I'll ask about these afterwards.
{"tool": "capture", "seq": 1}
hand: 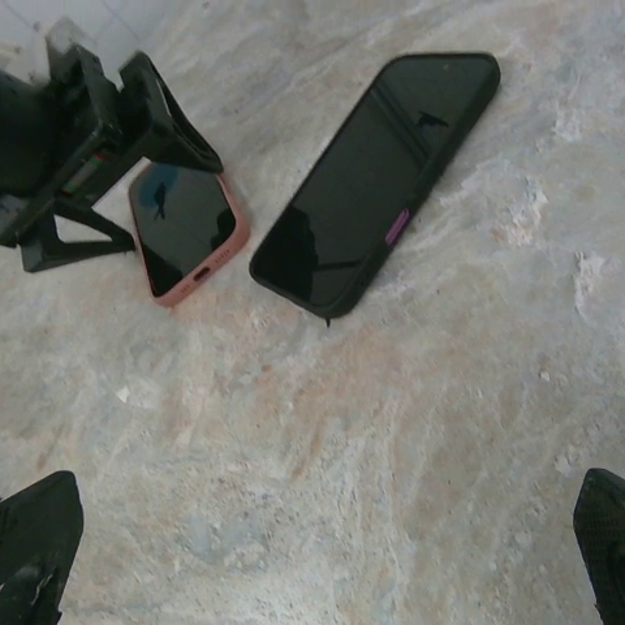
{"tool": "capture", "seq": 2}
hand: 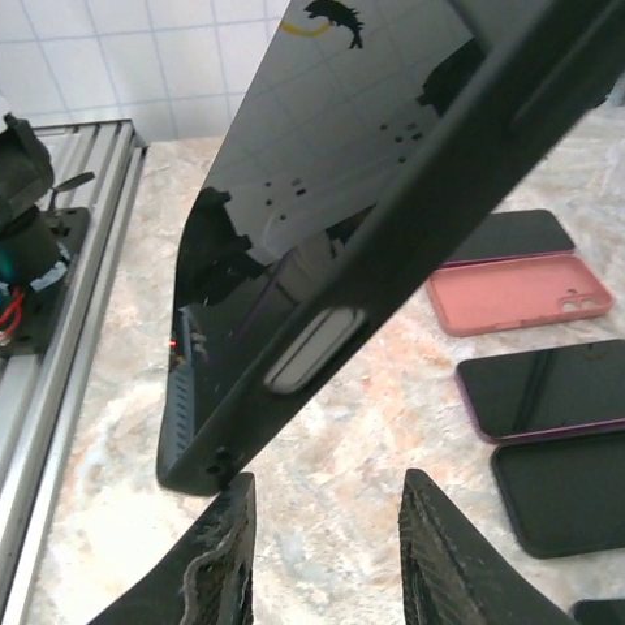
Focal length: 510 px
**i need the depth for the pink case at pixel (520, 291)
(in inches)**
17.6 in, roughly.

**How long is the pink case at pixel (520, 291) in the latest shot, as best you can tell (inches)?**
Roughly 6.0 in.

